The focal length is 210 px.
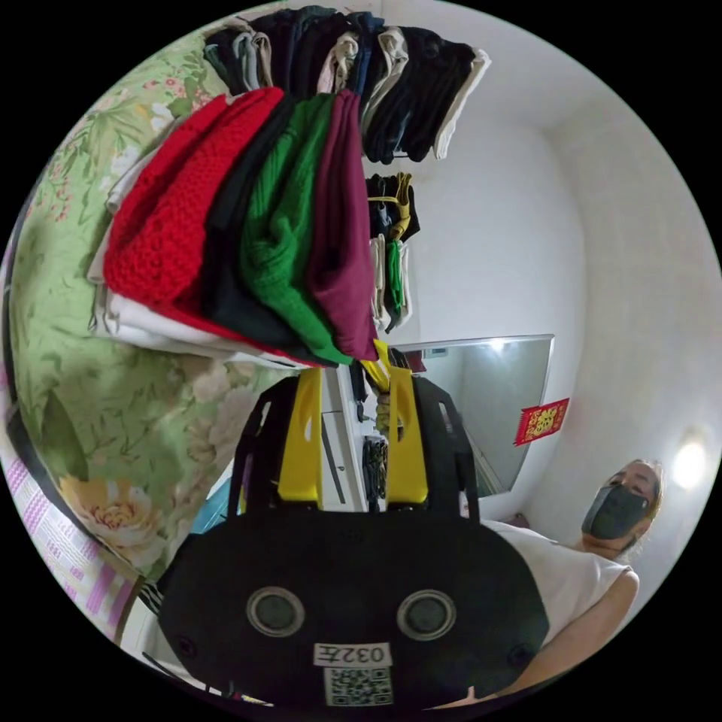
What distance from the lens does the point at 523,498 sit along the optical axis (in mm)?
1914

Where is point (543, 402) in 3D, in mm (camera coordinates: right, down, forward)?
(1691, 321, 1522)

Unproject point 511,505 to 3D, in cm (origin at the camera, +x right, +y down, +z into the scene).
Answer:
(193.6, 177.5, 196.6)

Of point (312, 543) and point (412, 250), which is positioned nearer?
point (312, 543)

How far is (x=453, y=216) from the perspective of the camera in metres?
1.212

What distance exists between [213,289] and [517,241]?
6.293ft

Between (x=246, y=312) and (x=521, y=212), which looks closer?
(x=246, y=312)

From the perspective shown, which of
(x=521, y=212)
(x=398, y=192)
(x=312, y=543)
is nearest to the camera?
(x=312, y=543)

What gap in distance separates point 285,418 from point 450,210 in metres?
1.744

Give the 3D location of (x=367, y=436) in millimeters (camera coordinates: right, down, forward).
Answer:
(43, 555, 1665)

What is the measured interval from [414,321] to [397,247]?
962 millimetres

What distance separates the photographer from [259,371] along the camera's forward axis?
0.920ft

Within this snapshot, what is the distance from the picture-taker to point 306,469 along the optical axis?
68 mm

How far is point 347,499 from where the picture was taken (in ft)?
4.519

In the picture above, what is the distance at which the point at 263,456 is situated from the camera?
70 mm

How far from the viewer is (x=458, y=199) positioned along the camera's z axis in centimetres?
115.9

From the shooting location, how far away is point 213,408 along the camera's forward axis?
17.9 cm

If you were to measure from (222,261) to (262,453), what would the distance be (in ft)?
0.262

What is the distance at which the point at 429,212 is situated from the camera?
1.229 meters

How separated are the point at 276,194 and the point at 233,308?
0.059m

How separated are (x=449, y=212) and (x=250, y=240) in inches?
66.98

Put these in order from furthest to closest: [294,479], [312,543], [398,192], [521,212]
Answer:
[521,212], [398,192], [294,479], [312,543]

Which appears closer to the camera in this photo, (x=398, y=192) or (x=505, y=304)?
(x=398, y=192)
